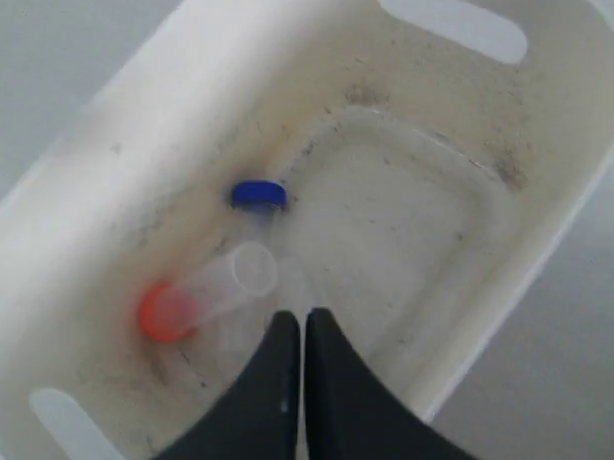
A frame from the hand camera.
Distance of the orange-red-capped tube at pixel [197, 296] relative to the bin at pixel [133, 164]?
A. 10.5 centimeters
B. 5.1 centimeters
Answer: A
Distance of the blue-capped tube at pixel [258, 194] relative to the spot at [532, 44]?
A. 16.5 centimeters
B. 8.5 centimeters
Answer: A
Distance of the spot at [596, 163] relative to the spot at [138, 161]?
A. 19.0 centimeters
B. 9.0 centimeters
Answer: A
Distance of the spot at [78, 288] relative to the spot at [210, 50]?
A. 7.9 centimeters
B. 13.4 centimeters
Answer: B
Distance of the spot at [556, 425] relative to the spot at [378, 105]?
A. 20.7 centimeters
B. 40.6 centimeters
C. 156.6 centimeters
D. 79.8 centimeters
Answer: A
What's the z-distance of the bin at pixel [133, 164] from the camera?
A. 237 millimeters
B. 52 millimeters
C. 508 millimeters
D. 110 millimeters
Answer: A
